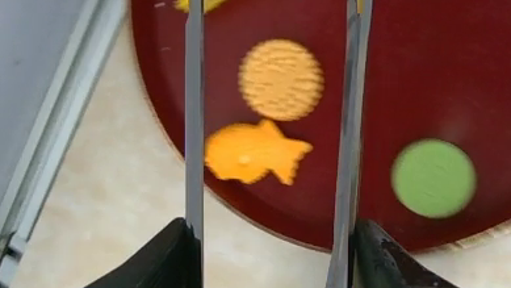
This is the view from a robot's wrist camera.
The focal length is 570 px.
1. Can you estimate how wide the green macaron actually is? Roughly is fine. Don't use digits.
Two inches.
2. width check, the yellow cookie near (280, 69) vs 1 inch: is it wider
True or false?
True.
